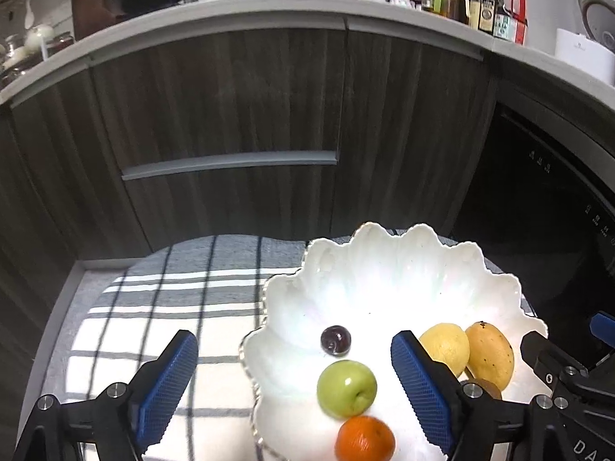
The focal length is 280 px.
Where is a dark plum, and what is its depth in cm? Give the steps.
Pixel: (336, 339)
Endpoints: (320, 341), (351, 341)
Size in pixels = 351 - 320 = 31 px
Actual size: about 2.8 cm
Distance = focal length * actual size / size in pixels = 280 * 2.8 / 31 = 25.3 cm
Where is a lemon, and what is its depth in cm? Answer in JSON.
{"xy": [444, 347], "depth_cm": 20.2}
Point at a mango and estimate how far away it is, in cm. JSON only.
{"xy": [489, 355], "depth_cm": 20.4}
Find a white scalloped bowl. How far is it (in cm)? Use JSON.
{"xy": [411, 268], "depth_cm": 29.0}
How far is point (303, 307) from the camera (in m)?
0.26
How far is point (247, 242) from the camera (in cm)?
37.3
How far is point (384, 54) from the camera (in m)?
0.47
